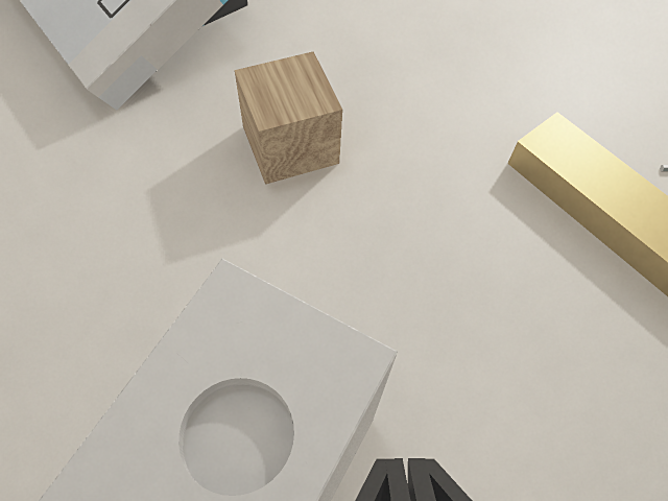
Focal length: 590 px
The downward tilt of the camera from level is 60 degrees.
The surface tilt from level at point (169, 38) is 90 degrees.
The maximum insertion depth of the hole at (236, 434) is 0.6 centimetres.
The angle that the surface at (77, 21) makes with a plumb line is 65 degrees.
